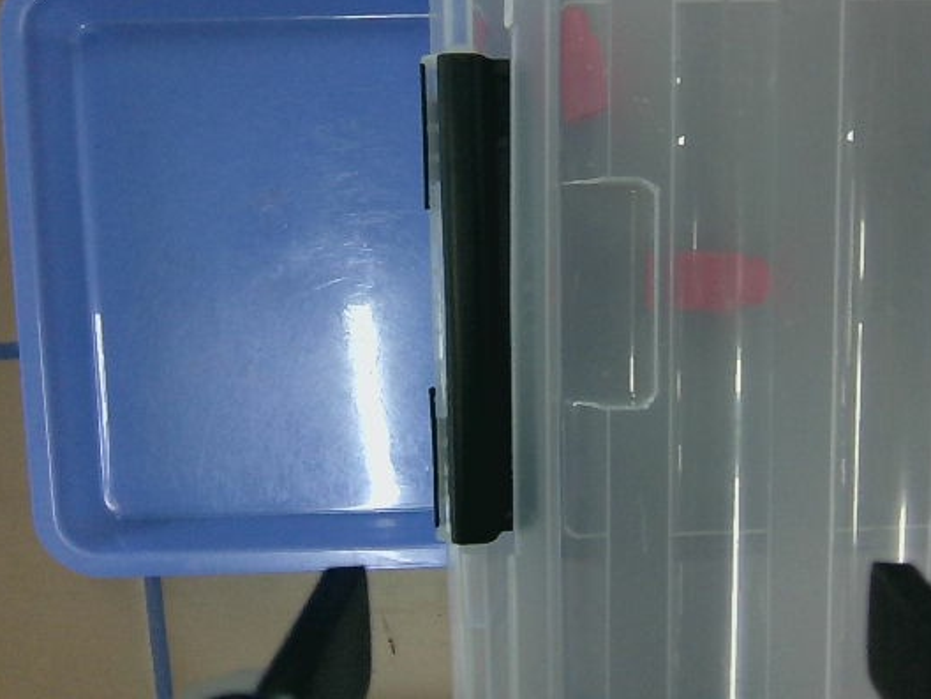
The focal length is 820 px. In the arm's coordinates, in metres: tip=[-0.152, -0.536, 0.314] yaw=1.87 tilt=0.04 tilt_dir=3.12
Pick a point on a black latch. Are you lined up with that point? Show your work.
Black latch: pixel (468, 168)
Going straight down, the gripper lands at: (575, 341)
Offset right in the image ~ -0.043 m
Offset up in the image ~ 0.089 m
Image right, in the arm's axes = (cos(yaw), sin(yaw)) = (cos(1.87), sin(1.87)) = (-0.295, 0.956)
Image up, in the arm's axes = (-sin(yaw), cos(yaw)) = (-0.956, -0.295)
Move = offset right * image right + offset up * image up = -0.043 * (-0.295, 0.956) + 0.089 * (-0.956, -0.295) = (-0.072, -0.067) m
Goal = tip + move = (-0.152, -0.536) + (-0.072, -0.067) = (-0.224, -0.603) m
Distance to move = sqrt((-0.072)**2 + (-0.067)**2) = 0.098 m
Lined up (within 0.02 m)? 0.098 >= 0.02, so no
